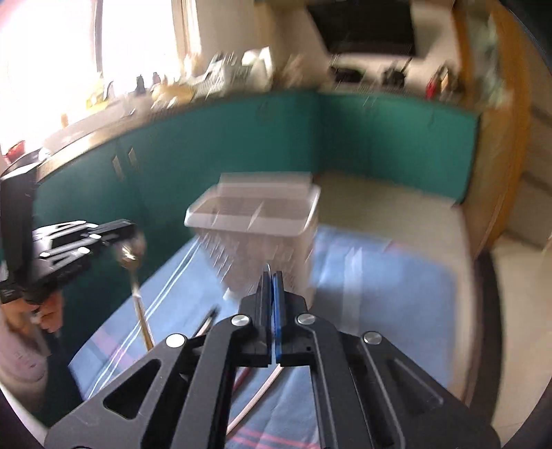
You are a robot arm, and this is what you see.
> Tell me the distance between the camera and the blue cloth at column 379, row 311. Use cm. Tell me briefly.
Close to 26.1cm.
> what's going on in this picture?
black gripper jaws point toward a pale open container on a blue striped surface in a kitchen, with a second handheld device reaching in from the left.
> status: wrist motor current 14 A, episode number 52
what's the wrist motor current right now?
the wrist motor current is 14 A.
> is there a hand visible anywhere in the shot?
yes, part of a hand shows at the left edge.
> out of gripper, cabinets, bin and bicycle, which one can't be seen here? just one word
bicycle
